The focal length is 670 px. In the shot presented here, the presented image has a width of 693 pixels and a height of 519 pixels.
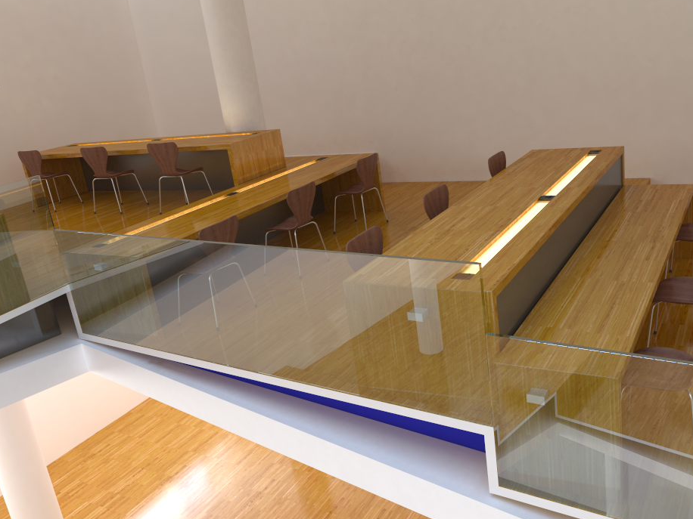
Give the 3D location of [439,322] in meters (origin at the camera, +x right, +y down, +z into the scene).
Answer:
(0.41, 0.28, 2.95)

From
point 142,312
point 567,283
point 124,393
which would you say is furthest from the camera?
point 124,393

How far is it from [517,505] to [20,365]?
322cm

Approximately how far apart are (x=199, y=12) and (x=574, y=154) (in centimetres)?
574

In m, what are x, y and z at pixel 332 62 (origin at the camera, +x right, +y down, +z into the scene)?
(-0.17, -2.40, 8.14)

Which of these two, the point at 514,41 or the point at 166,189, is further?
the point at 166,189

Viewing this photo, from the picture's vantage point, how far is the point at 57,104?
8.66 metres

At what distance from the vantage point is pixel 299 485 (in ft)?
24.1

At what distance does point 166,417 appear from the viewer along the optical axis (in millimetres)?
9521

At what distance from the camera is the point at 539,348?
2706mm

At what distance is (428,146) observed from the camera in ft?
25.8

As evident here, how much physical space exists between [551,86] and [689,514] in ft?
17.1

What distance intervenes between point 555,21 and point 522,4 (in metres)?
0.39

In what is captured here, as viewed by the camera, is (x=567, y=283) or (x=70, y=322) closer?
(x=567, y=283)

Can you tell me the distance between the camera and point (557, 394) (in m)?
2.73

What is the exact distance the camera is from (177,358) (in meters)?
4.24

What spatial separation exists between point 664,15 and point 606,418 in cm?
496

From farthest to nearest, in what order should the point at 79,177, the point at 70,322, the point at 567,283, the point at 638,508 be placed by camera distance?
the point at 79,177 > the point at 70,322 > the point at 567,283 > the point at 638,508

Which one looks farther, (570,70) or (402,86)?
(402,86)

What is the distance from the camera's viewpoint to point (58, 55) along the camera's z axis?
340 inches

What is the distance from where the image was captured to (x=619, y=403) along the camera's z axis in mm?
2582

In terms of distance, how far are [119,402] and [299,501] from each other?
12.6 ft

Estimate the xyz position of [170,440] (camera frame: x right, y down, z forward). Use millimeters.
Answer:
(-2319, 2385, 8923)
